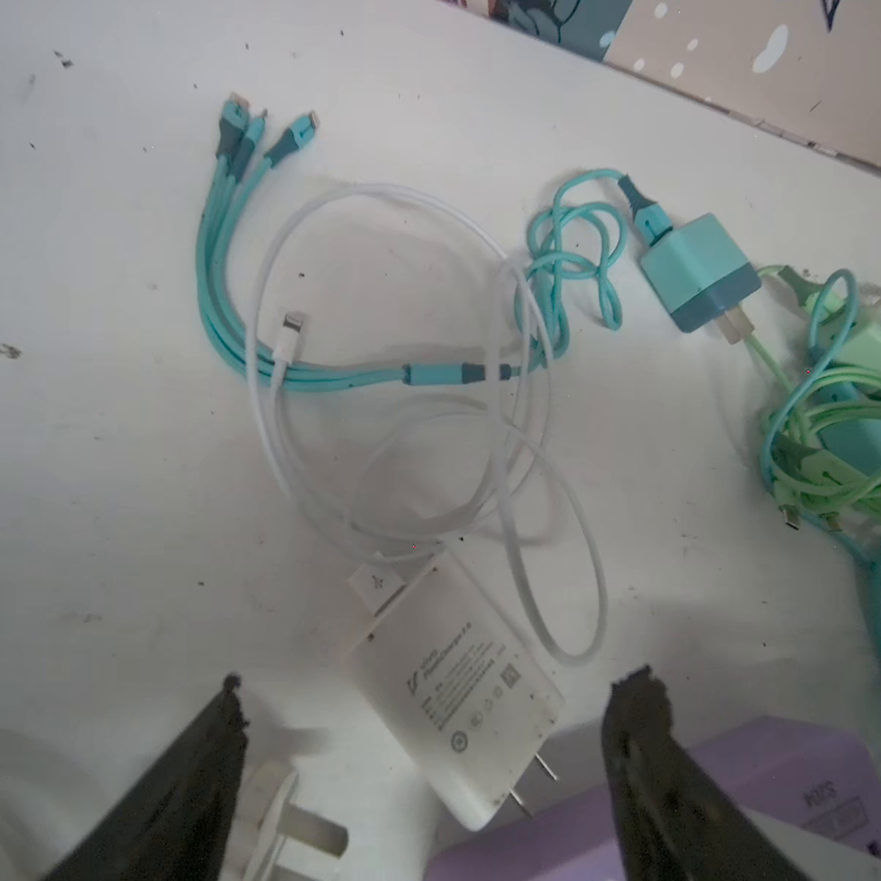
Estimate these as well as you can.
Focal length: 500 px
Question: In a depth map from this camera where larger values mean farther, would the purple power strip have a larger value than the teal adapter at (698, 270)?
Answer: no

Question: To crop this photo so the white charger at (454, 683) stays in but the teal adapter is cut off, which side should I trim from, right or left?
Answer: right

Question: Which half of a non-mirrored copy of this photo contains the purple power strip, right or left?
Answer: right

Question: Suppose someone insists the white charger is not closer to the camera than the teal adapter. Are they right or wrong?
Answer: wrong

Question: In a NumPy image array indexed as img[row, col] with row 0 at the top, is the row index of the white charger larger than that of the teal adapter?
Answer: yes

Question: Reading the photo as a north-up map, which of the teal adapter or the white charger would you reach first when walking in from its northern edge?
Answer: the teal adapter

